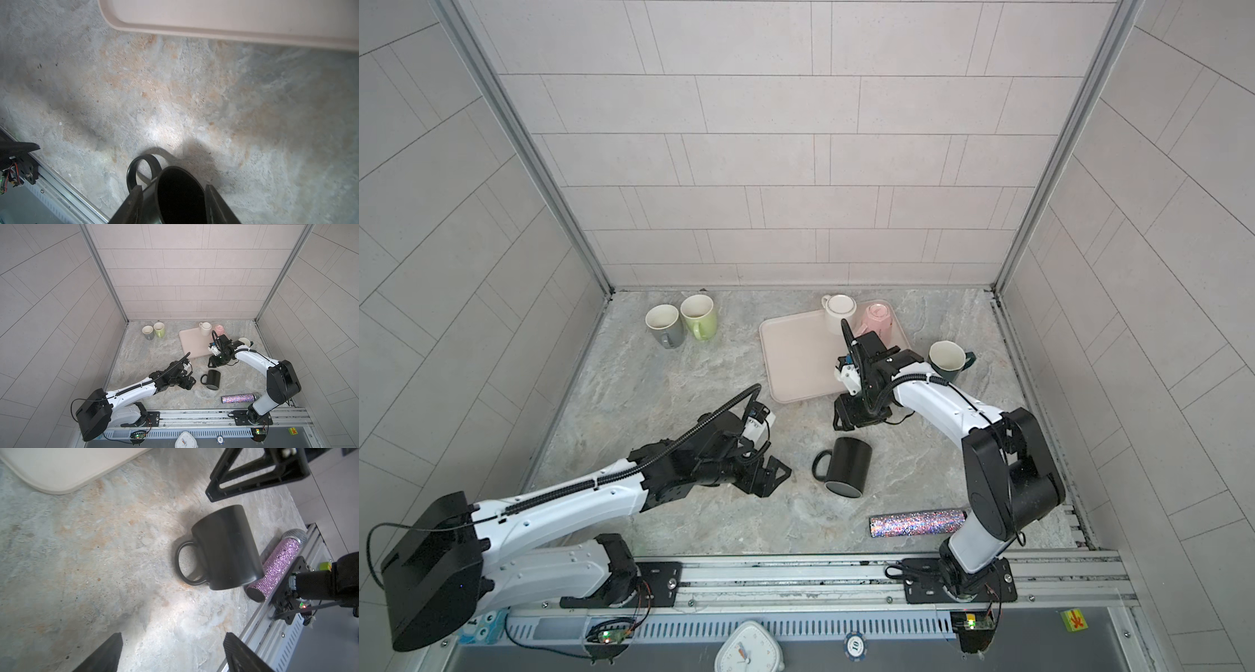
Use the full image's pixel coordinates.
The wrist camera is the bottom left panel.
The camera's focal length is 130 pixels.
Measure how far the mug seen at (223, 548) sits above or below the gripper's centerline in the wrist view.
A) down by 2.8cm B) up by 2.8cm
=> B
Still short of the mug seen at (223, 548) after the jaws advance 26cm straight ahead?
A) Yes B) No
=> B
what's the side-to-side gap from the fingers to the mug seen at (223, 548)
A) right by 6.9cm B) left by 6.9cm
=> A
